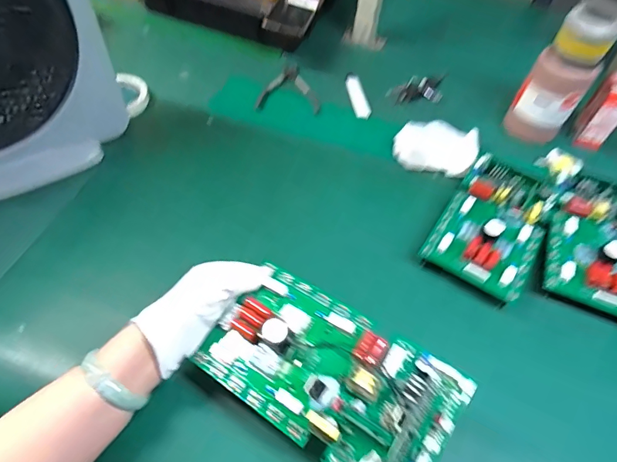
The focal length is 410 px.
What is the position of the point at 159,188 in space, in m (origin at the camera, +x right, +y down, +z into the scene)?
(-0.211, -0.060, 0.585)

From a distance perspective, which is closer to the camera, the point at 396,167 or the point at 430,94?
the point at 396,167

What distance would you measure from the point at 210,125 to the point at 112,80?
15.3 cm

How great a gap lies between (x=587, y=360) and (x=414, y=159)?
34.9 centimetres

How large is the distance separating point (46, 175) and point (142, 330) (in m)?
0.335

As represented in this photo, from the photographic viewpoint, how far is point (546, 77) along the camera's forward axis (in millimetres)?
634

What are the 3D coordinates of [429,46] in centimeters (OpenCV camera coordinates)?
(25.4, -39.0, 87.2)

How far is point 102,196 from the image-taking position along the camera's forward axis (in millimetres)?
564

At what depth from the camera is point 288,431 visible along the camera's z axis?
354mm

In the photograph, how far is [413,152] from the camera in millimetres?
652

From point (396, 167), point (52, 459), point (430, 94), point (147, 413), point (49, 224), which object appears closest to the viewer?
point (52, 459)

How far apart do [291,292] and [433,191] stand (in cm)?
31.2

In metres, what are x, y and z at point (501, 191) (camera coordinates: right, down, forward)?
(0.268, -0.055, 0.575)

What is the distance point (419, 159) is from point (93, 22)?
19.05 inches

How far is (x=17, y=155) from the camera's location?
0.543m

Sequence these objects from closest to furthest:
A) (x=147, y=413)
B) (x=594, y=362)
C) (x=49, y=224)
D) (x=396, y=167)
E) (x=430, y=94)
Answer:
(x=147, y=413) < (x=594, y=362) < (x=49, y=224) < (x=396, y=167) < (x=430, y=94)

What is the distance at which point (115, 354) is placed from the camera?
14.35 inches

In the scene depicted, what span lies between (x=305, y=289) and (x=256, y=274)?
0.175 feet

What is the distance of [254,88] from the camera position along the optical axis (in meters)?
0.732

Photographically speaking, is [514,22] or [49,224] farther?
[514,22]

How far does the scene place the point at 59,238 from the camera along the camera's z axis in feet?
1.720

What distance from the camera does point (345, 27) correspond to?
2.878 ft

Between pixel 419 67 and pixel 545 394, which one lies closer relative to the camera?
pixel 545 394
